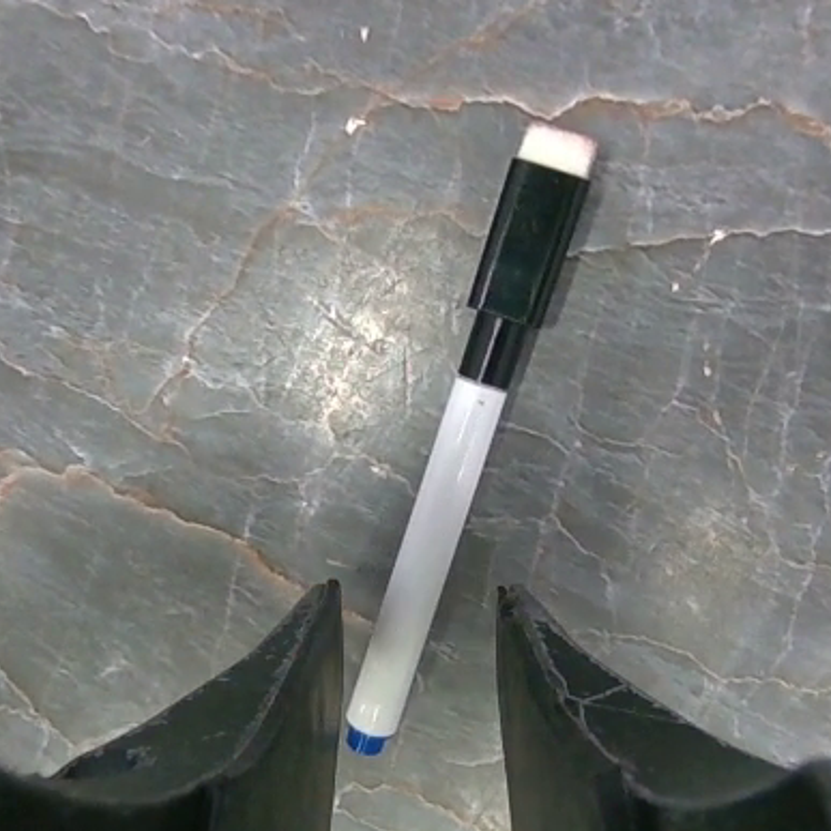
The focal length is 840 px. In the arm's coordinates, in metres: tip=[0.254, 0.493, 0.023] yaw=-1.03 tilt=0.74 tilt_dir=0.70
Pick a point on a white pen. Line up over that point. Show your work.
White pen: pixel (550, 170)
Going straight down, the gripper lands at: (419, 611)
Offset right in the image ≈ 0.021 m
Offset up in the image ≈ 0.072 m
Image right, in the arm's axes = (cos(yaw), sin(yaw)) = (cos(-1.03), sin(-1.03)) = (0.515, -0.857)
Image up, in the arm's axes = (-sin(yaw), cos(yaw)) = (0.857, 0.515)
Move = offset right * image right + offset up * image up = 0.021 * (0.515, -0.857) + 0.072 * (0.857, 0.515) = (0.073, 0.019) m
New position = tip + move = (0.254, 0.493) + (0.073, 0.019) = (0.327, 0.512) m
Length of the move = sqrt(0.073^2 + 0.019^2) = 0.075 m
Lined up before moving (within 0.02 m)? 0.075 >= 0.02, so no
